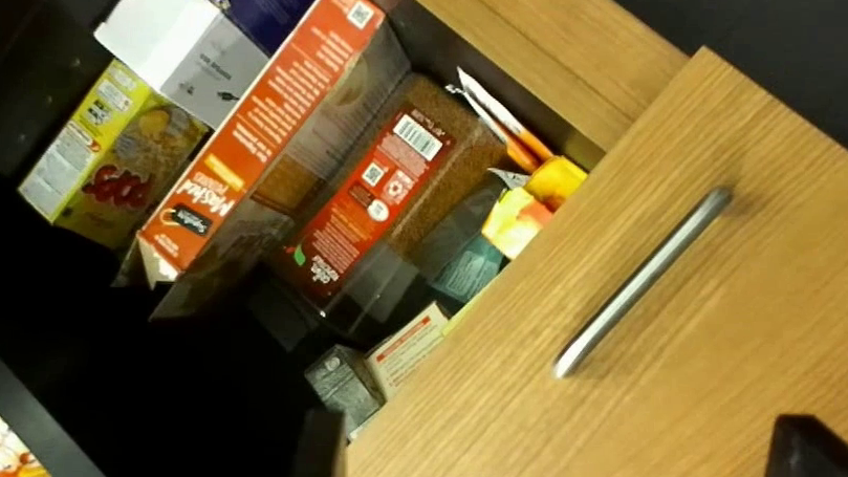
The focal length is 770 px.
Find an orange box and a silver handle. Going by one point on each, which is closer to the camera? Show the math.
Orange box: at (273, 156), depth ≈ 49.2 cm
Silver handle: at (715, 200), depth ≈ 29.8 cm
Comparison: 29.8 < 49.2
Answer: silver handle
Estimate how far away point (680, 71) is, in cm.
33.2
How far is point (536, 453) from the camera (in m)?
0.339
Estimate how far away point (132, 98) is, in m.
0.506
